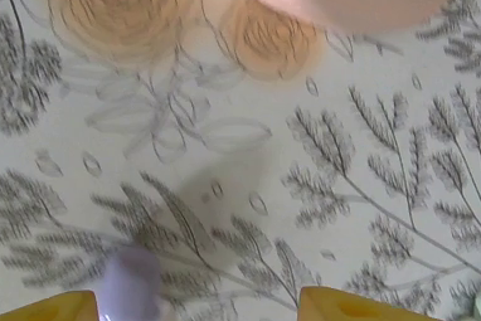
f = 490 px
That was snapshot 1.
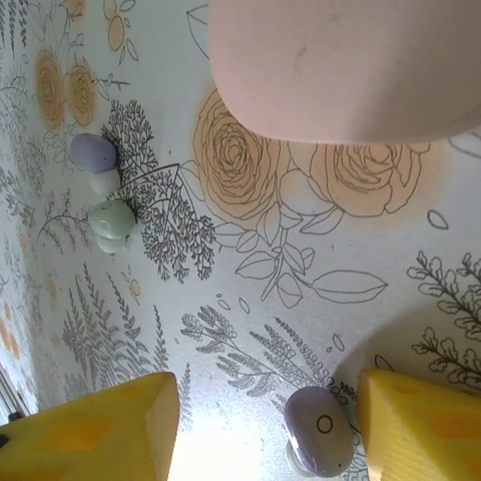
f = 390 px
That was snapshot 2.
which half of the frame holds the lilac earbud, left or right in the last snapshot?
right
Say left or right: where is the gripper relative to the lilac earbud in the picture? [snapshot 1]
right
